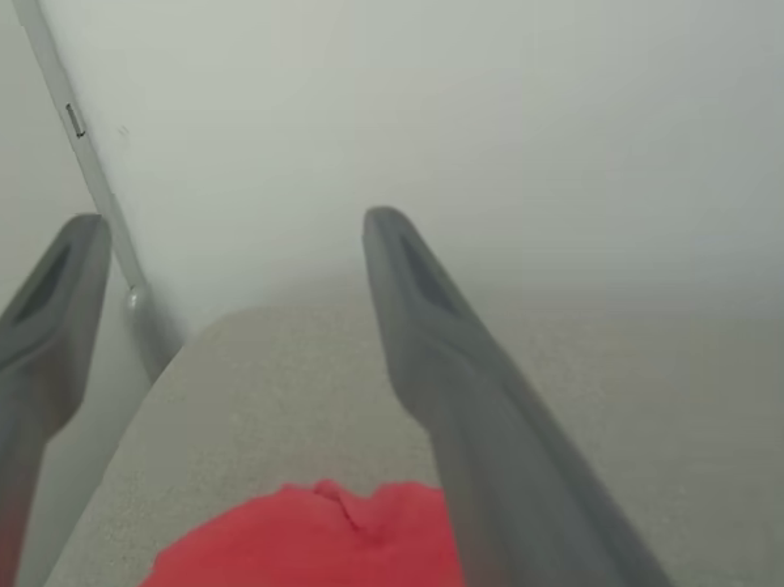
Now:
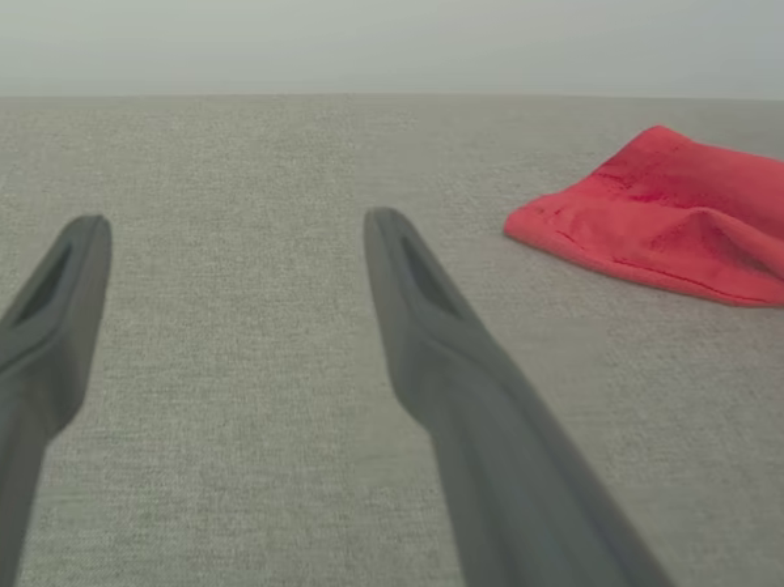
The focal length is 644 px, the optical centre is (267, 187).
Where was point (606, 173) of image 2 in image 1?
out of view
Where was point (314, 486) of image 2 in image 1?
out of view
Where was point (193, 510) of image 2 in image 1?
out of view
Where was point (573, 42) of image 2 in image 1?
out of view
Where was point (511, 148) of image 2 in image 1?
out of view
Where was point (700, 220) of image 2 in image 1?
out of view
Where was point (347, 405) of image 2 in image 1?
out of view
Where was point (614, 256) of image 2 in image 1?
out of view
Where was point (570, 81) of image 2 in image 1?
out of view
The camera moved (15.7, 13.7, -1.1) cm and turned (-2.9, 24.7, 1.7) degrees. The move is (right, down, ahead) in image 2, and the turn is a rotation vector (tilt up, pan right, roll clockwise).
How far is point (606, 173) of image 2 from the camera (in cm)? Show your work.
Same point in image 1: out of view, so can't triangulate
Depth by eye ≈ 34.5 cm
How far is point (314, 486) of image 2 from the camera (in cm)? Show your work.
Same point in image 1: out of view, so can't triangulate
Depth by eye ≈ 21.2 cm
